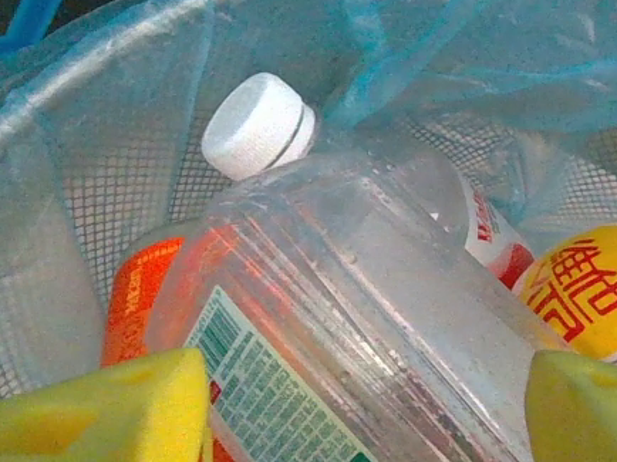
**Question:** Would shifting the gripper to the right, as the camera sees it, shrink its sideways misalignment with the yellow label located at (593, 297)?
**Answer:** yes

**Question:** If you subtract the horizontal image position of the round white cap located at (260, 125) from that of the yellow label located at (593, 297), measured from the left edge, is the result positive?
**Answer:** yes

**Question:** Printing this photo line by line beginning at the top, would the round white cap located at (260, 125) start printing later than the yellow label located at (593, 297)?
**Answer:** no

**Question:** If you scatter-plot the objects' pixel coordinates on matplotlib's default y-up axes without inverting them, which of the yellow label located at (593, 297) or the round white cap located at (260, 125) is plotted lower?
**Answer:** the round white cap

